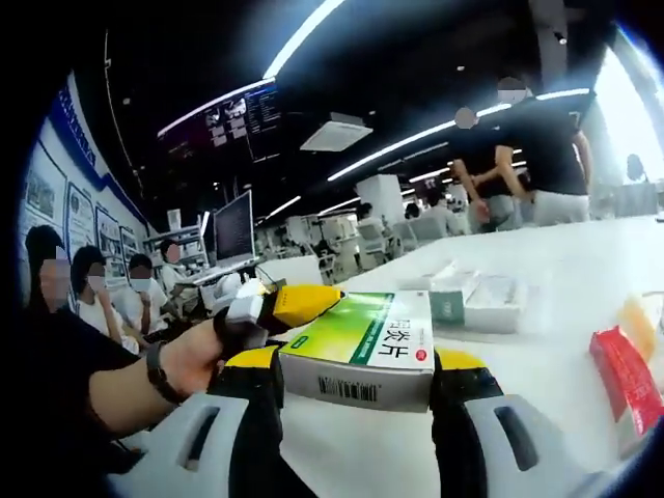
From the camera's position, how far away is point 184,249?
3.256 metres

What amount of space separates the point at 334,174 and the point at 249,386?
5.103 metres

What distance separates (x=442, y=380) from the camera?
0.074 meters

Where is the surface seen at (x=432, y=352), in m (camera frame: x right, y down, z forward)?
(0.037, 0.048, 0.093)

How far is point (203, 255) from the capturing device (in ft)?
11.369

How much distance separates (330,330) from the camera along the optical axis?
12.2cm

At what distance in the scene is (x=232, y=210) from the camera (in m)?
0.763

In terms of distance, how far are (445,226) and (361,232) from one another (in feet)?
5.265

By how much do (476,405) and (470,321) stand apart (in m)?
0.231

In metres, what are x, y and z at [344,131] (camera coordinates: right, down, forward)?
(-0.152, -1.890, 3.058)

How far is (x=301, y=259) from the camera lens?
211.4 cm

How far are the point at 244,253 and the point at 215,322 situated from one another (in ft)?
1.944

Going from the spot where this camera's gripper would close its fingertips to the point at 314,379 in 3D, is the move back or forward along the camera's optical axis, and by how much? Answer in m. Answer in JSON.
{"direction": "back", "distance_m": 0.036}

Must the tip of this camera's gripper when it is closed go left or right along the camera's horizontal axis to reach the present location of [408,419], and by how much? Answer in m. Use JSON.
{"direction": "right", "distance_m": 0.034}

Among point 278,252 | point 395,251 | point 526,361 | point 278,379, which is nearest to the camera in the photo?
point 278,379

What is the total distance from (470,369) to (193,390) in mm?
226

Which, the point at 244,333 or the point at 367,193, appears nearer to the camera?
the point at 244,333

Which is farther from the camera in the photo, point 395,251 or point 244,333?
point 395,251

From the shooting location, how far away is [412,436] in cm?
12.2

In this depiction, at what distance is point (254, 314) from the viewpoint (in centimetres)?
14.9

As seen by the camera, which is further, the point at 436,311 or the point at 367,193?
the point at 367,193

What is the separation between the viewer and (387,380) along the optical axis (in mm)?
83

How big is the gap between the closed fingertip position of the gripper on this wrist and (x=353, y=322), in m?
0.018

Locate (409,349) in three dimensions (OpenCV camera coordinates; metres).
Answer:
(0.027, 0.047, 0.097)

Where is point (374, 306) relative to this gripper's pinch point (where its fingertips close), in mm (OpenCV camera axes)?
(2, -17, 24)

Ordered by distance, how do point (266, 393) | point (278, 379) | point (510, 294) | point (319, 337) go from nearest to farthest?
point (266, 393) → point (278, 379) → point (319, 337) → point (510, 294)

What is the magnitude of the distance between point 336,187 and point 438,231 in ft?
10.874
